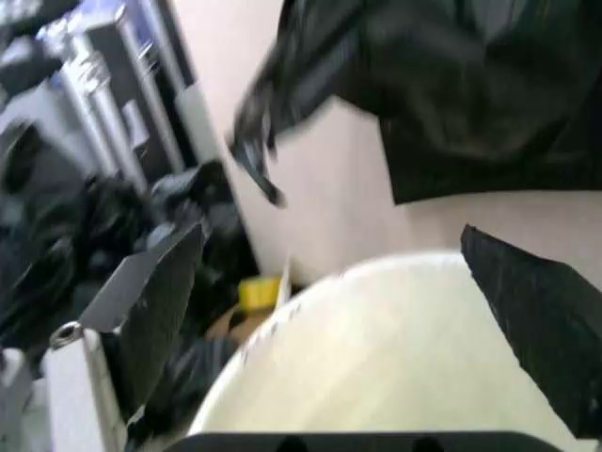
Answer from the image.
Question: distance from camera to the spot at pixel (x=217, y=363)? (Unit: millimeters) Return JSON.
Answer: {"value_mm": 625}

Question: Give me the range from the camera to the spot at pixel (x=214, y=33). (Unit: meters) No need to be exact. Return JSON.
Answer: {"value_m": 0.63}

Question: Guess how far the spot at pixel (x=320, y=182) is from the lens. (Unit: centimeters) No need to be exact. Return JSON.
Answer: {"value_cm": 59}

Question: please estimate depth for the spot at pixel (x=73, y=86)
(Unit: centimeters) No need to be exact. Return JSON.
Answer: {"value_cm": 96}

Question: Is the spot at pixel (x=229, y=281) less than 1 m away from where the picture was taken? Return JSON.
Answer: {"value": true}

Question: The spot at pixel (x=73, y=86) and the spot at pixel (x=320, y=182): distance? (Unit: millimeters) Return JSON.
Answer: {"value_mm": 878}

